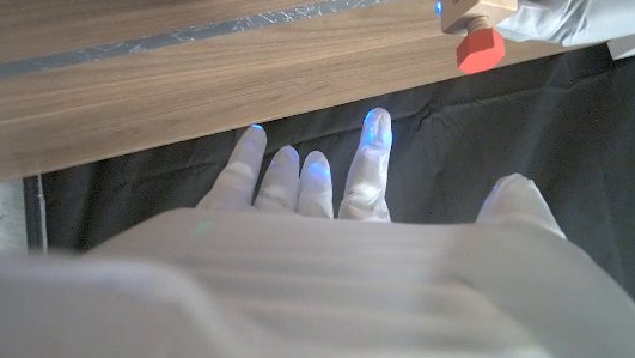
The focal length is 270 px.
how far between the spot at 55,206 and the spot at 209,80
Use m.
roughly 0.391 m
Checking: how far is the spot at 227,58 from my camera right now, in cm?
I'd say 33.0 cm.
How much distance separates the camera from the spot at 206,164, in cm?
It's roughly 51.8 cm from the lens.
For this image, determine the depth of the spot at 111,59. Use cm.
Its depth is about 28.9 cm.
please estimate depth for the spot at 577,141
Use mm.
Depth: 597 mm.
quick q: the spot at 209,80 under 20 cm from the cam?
No
